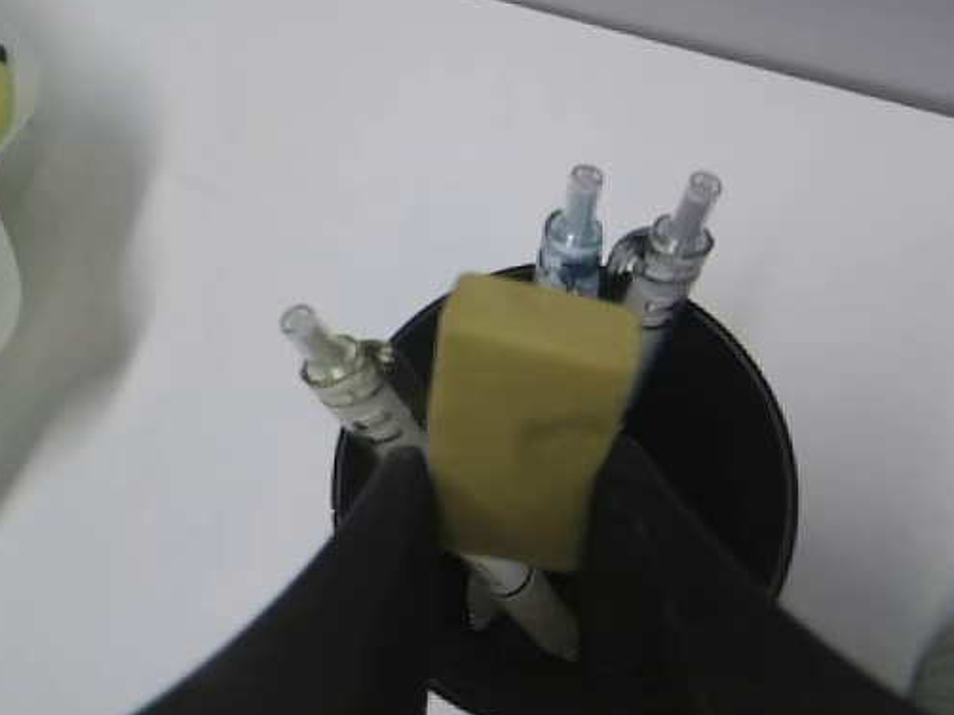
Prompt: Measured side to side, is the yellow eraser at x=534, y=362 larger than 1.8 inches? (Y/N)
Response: N.

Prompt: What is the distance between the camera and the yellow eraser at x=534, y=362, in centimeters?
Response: Roughly 10.2 centimeters.

